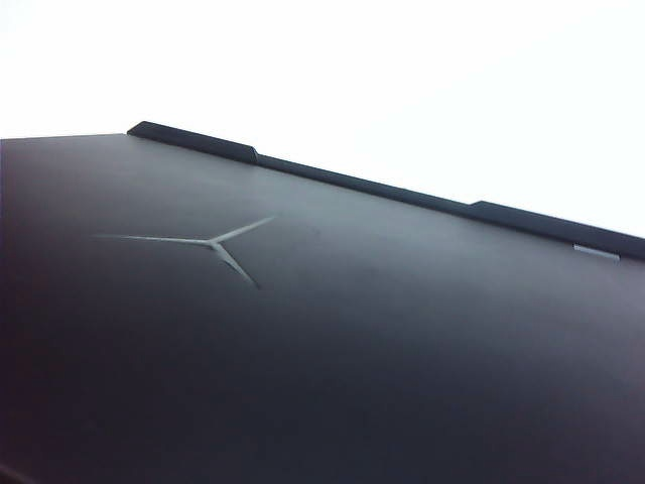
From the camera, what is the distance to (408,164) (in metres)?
0.34
